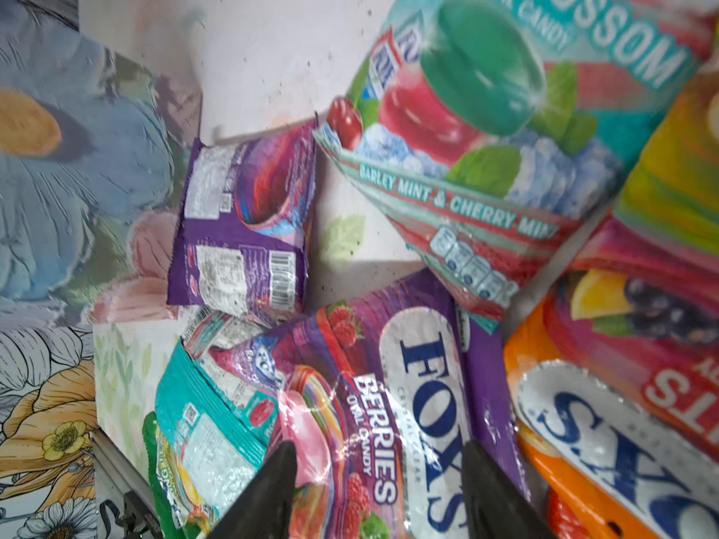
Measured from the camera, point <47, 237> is 19.9 cm away.
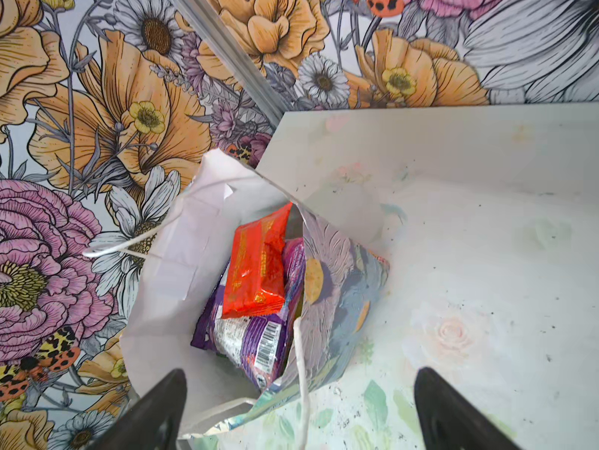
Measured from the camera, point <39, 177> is 43.5 cm away.
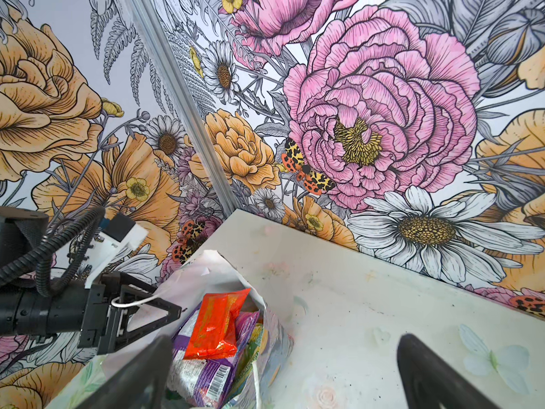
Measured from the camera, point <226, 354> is 30.2 cm away.
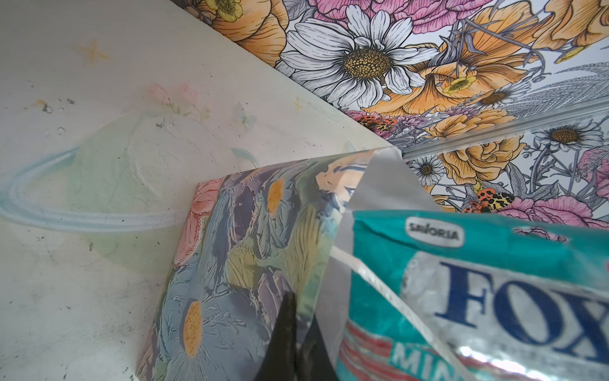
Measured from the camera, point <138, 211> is 25.1 cm away.
